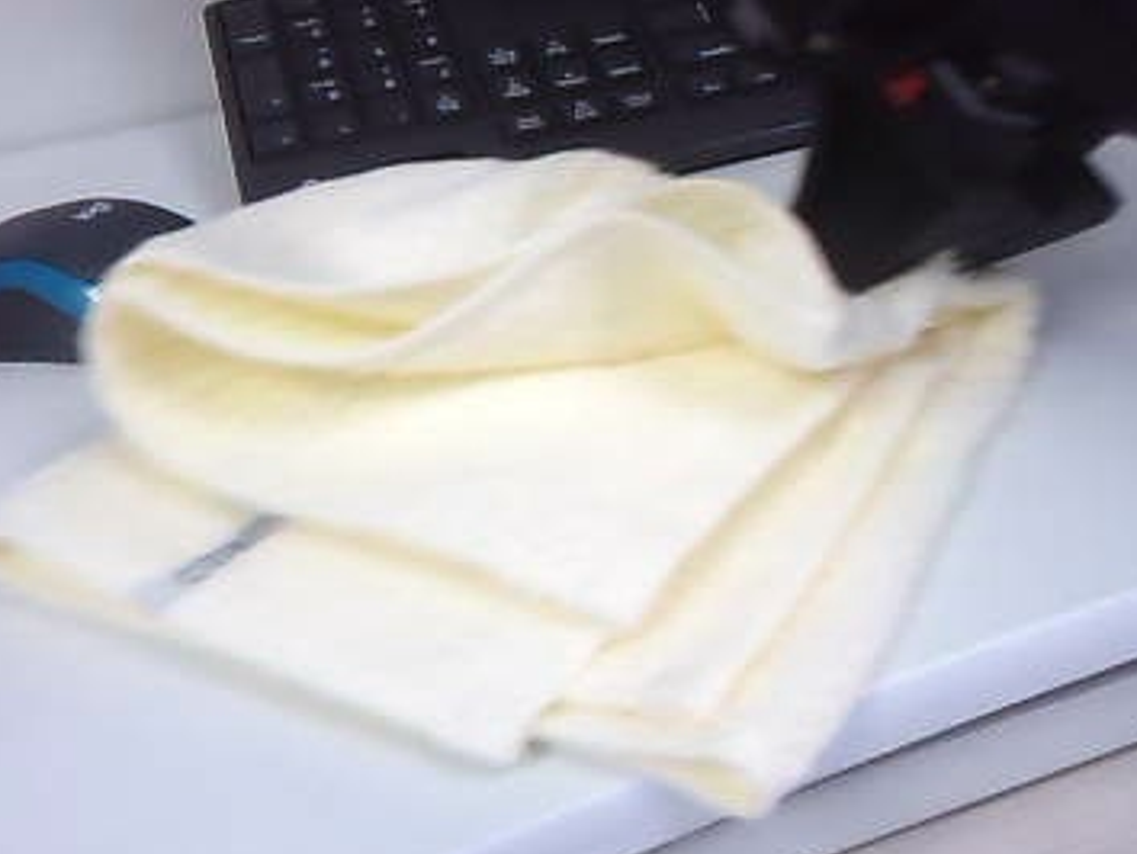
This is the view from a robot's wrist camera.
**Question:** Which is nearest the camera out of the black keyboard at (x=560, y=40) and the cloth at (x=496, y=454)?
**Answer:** It's the cloth.

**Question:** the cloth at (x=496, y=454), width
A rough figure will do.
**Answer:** About 19 centimeters.

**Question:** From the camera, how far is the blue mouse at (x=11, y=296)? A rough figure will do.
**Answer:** Close to 41 centimeters.

